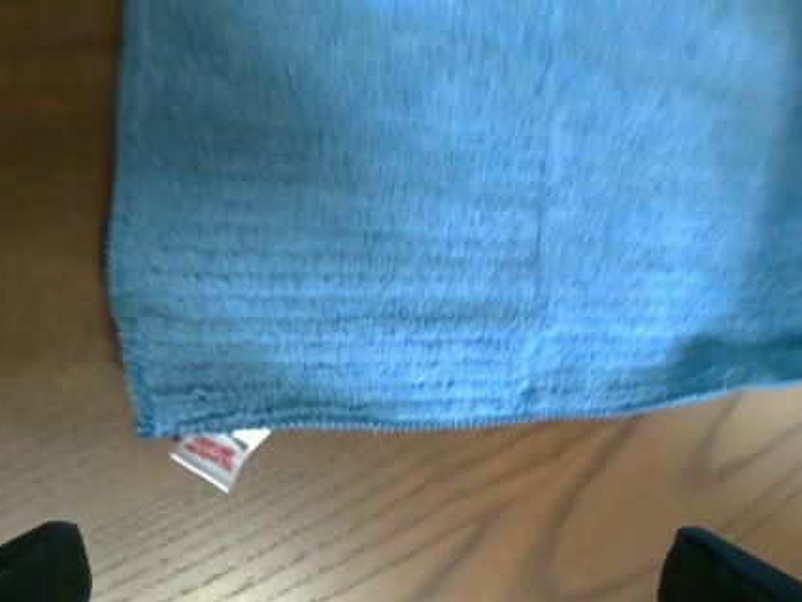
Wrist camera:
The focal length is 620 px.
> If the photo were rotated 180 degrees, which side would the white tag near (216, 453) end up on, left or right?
right
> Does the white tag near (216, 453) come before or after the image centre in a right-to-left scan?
after
